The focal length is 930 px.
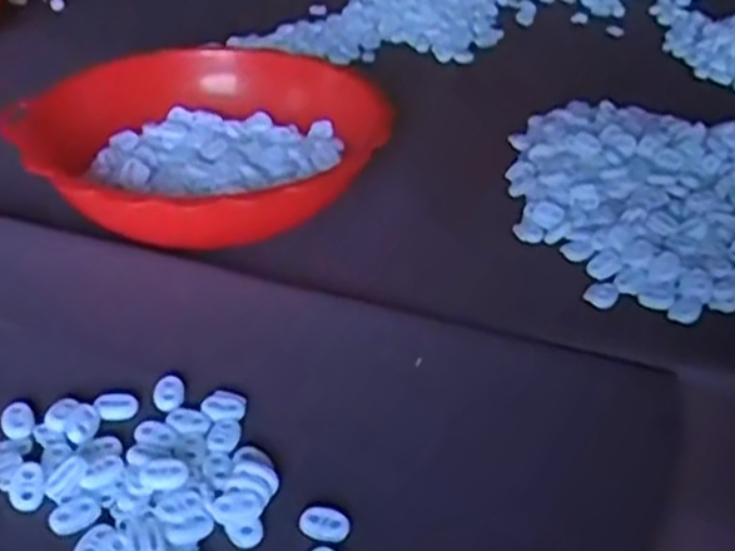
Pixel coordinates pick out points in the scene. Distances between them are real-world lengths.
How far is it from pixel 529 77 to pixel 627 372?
0.55 metres

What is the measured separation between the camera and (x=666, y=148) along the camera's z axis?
71.2cm

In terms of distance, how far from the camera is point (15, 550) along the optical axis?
0.41 meters

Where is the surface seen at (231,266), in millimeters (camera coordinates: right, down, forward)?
(-84, -6, 570)

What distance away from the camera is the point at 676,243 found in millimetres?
616

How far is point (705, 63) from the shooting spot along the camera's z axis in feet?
2.94

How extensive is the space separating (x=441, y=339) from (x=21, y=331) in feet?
0.78

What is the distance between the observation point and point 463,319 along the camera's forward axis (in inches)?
21.93

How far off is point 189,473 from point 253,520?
0.128 ft

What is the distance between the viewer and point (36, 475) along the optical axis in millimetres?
434

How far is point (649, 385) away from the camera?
0.53 m

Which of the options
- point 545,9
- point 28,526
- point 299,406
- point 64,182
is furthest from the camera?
point 545,9

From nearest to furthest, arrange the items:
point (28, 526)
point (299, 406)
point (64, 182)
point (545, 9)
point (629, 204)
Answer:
1. point (28, 526)
2. point (299, 406)
3. point (64, 182)
4. point (629, 204)
5. point (545, 9)

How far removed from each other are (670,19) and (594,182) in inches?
16.78

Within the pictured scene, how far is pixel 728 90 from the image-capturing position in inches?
34.69

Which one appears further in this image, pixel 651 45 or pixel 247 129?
pixel 651 45

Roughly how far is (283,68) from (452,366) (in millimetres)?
286

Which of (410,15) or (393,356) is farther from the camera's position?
(410,15)

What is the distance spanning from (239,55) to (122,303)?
9.56 inches

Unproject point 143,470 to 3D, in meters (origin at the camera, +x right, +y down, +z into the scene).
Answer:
(-0.104, 0.090, 0.432)

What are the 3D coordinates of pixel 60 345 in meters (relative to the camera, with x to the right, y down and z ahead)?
(-0.170, 0.038, 0.515)

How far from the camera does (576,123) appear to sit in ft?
2.43
